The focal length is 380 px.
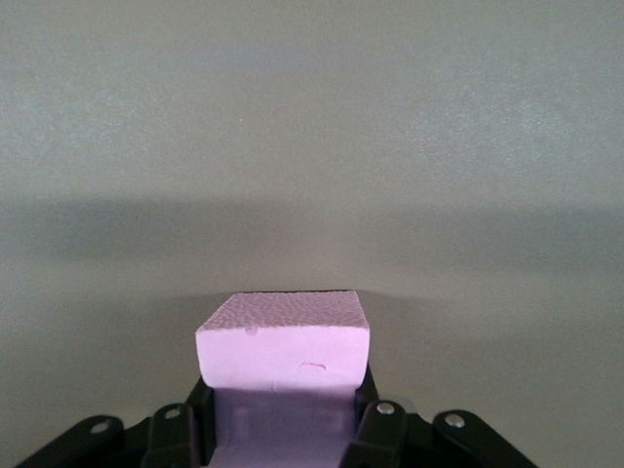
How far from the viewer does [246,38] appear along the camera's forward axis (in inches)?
6.80

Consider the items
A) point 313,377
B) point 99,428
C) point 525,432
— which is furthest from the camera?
point 525,432

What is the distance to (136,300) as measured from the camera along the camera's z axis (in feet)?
0.63

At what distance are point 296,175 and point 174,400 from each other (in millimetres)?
136

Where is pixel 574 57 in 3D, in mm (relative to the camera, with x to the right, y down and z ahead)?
(121, -83, 173)

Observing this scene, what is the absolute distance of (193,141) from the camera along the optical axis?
0.18 m

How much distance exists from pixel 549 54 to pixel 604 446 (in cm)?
20.6

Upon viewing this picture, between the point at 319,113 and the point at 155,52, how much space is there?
0.08m

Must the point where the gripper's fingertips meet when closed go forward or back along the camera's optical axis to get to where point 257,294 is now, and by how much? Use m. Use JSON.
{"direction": "forward", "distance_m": 0.021}

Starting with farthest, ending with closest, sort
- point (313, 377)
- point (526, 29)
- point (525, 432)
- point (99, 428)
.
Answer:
1. point (525, 432)
2. point (526, 29)
3. point (313, 377)
4. point (99, 428)

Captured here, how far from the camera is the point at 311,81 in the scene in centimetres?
17.5

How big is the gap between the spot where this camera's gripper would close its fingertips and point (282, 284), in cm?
4.4

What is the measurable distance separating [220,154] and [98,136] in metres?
0.06

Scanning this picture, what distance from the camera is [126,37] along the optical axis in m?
0.17

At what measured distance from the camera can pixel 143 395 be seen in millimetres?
200

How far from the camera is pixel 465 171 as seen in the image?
0.18 metres

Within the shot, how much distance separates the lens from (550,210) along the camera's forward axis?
18.4 cm

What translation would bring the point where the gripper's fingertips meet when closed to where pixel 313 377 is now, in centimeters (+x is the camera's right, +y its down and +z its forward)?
(1.1, -1.1, -3.4)

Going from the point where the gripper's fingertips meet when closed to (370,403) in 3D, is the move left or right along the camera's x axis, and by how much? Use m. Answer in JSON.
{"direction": "right", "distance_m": 0.029}

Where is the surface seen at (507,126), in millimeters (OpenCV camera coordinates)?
(92, -52, 178)

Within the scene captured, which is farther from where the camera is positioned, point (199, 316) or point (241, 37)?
point (199, 316)

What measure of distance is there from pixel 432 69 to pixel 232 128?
0.10 metres

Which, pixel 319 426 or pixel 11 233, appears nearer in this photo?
pixel 319 426

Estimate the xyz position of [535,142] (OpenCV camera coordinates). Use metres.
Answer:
(0.106, -0.044, 0.179)

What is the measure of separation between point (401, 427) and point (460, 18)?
172mm

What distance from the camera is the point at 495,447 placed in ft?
0.31
